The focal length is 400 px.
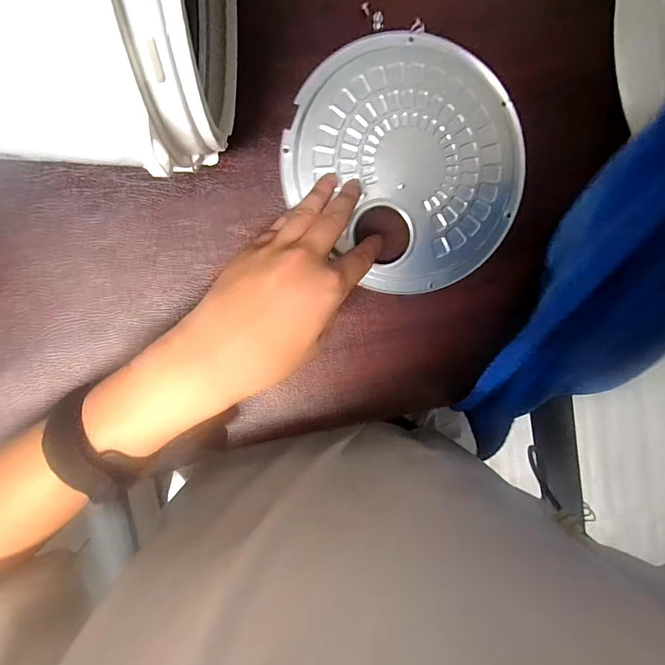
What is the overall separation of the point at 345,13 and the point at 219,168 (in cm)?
14.5

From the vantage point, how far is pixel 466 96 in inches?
11.57

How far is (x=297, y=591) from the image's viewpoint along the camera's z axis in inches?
7.55

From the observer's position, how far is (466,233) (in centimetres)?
30.6

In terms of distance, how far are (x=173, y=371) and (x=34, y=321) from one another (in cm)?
14.8

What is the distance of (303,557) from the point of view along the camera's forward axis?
210mm

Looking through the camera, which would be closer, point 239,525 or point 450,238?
point 239,525

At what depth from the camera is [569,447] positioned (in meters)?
0.478

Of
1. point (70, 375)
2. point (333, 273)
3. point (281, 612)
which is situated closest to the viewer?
point (281, 612)

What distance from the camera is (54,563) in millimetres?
251

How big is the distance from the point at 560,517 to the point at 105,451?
0.316 meters

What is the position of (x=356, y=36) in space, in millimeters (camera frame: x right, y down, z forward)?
(17, -217, 291)

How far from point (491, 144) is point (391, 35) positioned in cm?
10.8

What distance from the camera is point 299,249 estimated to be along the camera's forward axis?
23.3cm

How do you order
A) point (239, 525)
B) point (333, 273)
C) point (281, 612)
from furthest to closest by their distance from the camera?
point (239, 525) → point (333, 273) → point (281, 612)

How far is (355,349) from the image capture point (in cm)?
31.3

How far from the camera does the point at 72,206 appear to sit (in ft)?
0.916

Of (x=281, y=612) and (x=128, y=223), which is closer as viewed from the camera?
(x=281, y=612)

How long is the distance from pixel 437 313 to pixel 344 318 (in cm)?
7.7

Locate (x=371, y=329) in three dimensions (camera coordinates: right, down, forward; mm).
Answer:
(31, -3, 313)

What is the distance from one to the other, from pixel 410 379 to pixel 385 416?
36 millimetres

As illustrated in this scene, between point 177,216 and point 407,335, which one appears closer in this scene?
point 177,216

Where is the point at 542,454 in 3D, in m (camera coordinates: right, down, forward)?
(0.256, 0.148, 0.483)
